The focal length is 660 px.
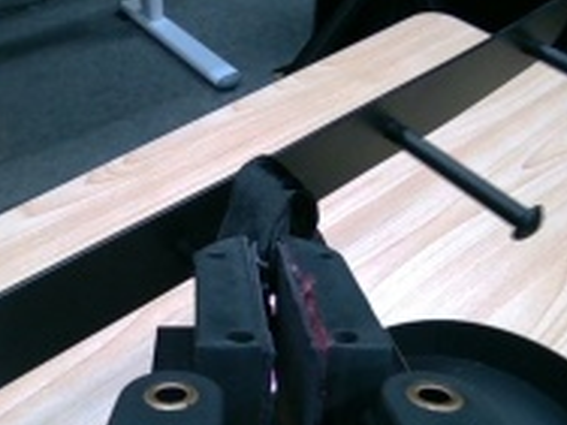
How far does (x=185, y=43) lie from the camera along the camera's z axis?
5.316 ft

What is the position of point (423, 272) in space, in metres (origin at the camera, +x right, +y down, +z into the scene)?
(0.076, 0.034, 0.376)

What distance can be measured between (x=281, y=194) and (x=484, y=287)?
0.930 feet

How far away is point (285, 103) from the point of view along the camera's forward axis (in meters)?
0.478

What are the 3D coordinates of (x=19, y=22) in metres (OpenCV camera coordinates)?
(-0.710, -0.511, 1.714)

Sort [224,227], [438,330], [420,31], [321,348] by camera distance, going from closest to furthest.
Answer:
1. [321,348]
2. [224,227]
3. [438,330]
4. [420,31]

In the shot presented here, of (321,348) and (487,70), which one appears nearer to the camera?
(321,348)

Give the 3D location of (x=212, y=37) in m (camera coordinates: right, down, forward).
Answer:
(-0.189, -0.450, 1.716)

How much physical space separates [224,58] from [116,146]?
411 mm

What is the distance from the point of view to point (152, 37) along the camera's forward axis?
169.2 centimetres

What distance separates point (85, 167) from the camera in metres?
1.339

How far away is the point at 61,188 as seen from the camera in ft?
1.317

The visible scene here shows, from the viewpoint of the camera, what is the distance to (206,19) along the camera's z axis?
177.8 centimetres

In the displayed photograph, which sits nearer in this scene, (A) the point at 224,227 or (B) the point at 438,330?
(A) the point at 224,227

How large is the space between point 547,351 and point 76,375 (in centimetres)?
22.0

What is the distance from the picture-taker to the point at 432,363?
0.325m

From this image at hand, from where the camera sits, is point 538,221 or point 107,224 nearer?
point 538,221

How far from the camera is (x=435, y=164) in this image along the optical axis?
16.1 cm

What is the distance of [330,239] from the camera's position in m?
0.387

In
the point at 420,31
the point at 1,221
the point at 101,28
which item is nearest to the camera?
the point at 1,221

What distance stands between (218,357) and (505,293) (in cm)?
31.9

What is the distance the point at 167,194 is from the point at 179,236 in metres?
0.299

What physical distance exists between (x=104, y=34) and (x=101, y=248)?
5.611ft
